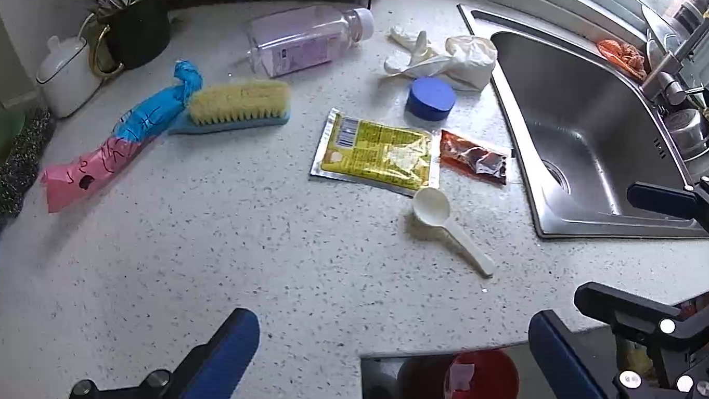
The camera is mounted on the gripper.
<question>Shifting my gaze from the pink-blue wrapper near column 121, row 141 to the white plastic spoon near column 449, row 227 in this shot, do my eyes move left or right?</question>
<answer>right</answer>
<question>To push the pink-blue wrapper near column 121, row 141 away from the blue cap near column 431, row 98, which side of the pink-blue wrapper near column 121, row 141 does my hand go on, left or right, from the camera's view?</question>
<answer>right</answer>
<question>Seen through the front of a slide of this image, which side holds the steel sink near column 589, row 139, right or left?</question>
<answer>right</answer>
